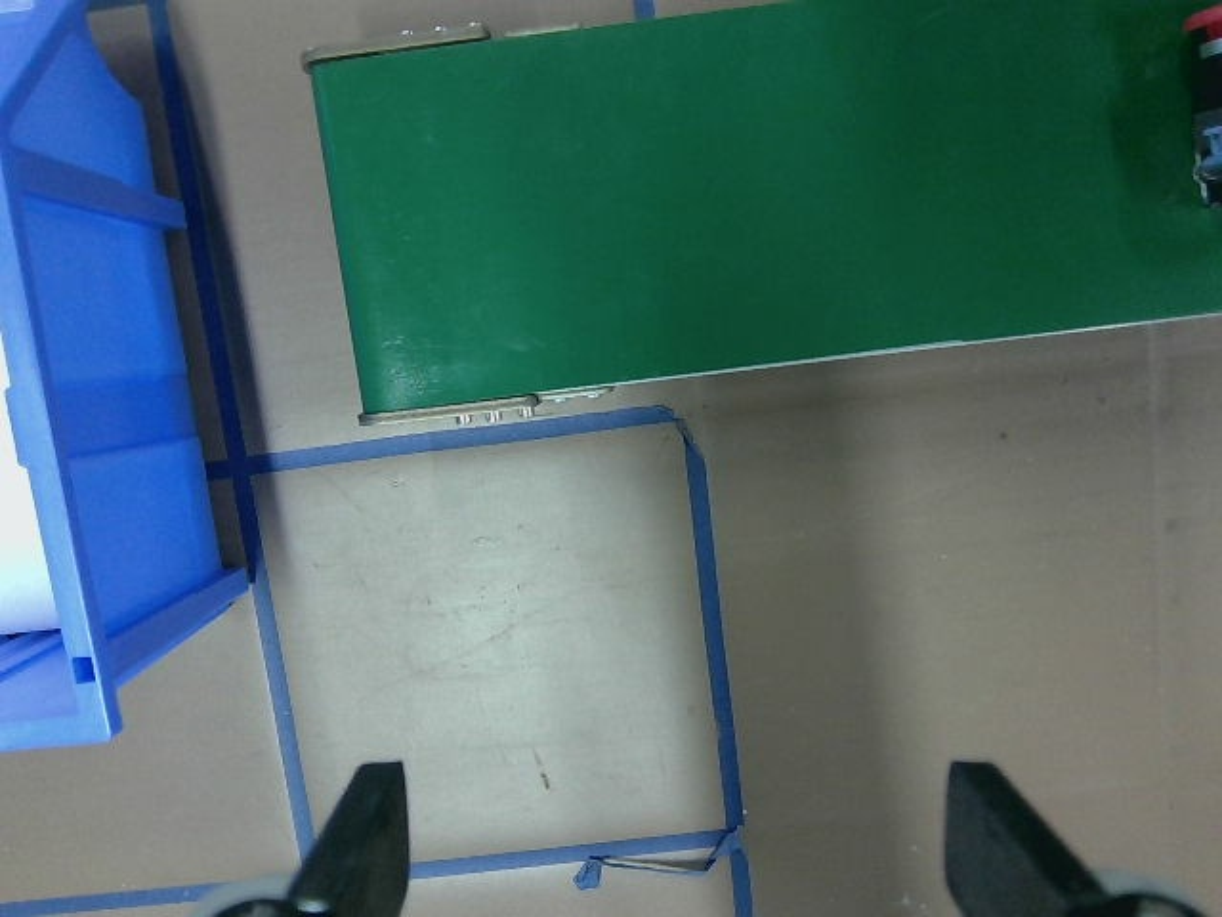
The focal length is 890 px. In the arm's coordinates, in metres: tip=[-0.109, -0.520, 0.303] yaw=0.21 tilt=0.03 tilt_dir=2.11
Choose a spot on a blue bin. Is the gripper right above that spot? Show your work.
Blue bin: at (117, 574)
Spot straight below the gripper: (649, 520)
Error right in the picture: about -0.226 m
Error up in the picture: about -0.004 m
Picture right, in the arm's axes = (cos(yaw), sin(yaw)) = (cos(0.21), sin(0.21)) = (0.978, 0.208)
Picture up, in the arm's axes = (-sin(yaw), cos(yaw)) = (-0.208, 0.978)
Move = error right * picture right + error up * picture up = -0.226 * (0.978, 0.208) + (-0.004) * (-0.208, 0.978) = (-0.220, -0.051) m
New position = tip + move = (-0.109, -0.520) + (-0.220, -0.051) = (-0.329, -0.571) m
Distance to move = sqrt((-0.220)^2 + (-0.051)^2) = 0.226 m
Lined up (within 0.02 m)? 0.226 >= 0.02, so no
